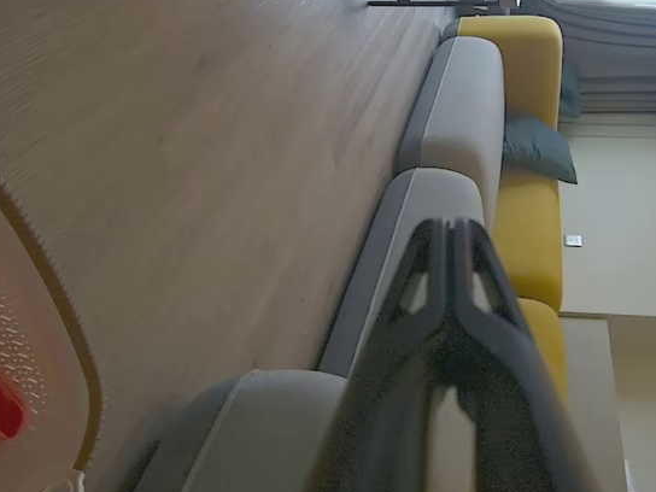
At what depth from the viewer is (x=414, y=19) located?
228.5 cm

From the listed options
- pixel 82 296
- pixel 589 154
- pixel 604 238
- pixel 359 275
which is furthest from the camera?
pixel 589 154

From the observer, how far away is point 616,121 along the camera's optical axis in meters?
3.506

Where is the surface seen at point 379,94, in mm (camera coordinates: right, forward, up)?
(156, 1870, 486)

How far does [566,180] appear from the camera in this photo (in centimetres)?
267.5

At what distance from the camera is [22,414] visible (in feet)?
1.702

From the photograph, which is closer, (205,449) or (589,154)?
(205,449)

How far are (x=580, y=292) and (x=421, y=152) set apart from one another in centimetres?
106.8

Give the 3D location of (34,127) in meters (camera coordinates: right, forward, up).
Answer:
(-0.297, 0.672, 0.126)

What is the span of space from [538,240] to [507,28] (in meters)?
1.160

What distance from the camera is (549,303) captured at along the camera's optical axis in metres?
2.235

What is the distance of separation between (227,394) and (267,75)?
0.595 metres

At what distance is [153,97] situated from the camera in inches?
33.44

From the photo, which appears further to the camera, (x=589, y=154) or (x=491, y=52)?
(x=589, y=154)

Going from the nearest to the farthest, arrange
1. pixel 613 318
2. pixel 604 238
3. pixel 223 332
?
pixel 223 332, pixel 613 318, pixel 604 238

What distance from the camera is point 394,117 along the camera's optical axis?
6.773ft

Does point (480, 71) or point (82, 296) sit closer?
point (82, 296)

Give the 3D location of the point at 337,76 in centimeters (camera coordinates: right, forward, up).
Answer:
(1.7, 149.9, 43.3)

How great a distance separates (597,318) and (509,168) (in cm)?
80.8

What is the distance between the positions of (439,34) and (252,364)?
2164mm

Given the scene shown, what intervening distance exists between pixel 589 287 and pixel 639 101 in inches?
67.17

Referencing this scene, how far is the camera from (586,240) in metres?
2.741

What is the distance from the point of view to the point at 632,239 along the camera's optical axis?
2.684m
